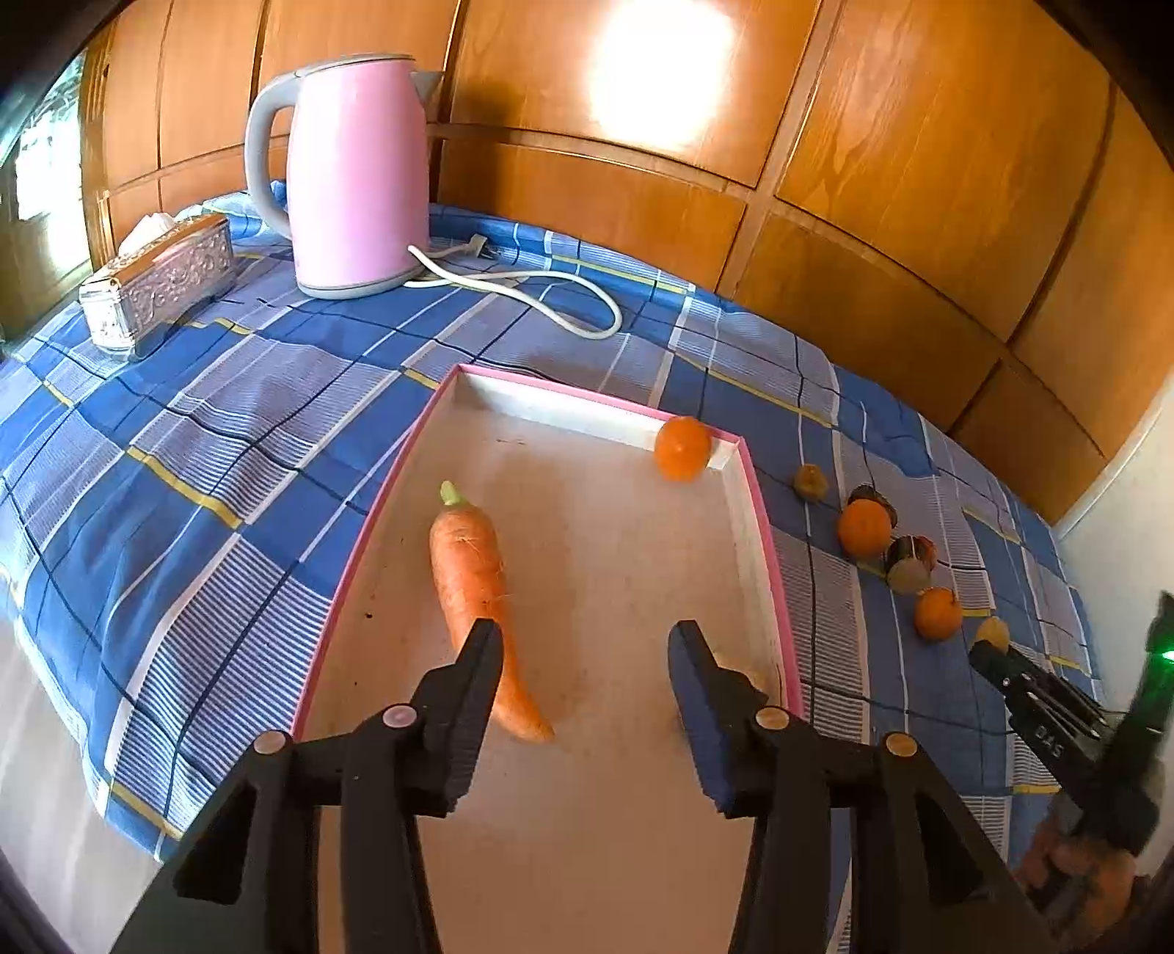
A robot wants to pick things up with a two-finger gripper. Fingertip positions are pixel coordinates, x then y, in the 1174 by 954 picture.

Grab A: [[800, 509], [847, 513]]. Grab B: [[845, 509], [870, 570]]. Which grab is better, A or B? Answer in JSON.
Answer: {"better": "B", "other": "finger_hits_object"}

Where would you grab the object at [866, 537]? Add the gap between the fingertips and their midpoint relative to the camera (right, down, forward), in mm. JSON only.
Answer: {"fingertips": [[833, 509], [871, 569]], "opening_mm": 52, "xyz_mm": [186, 19, 272]}

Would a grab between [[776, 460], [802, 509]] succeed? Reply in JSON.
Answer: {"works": false, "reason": "slips"}

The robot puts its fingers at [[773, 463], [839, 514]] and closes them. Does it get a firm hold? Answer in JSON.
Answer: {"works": false, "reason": "blocked"}

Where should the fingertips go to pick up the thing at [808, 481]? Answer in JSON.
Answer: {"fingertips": [[778, 478], [833, 498]]}

